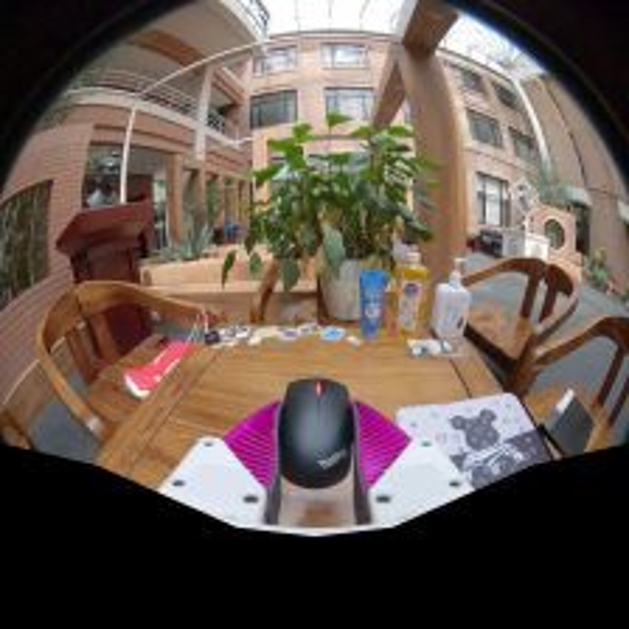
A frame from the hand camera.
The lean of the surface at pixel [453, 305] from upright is 6 deg.
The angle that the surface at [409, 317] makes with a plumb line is 1 deg.
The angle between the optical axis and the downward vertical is 66 deg.
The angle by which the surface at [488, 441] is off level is 2 deg.
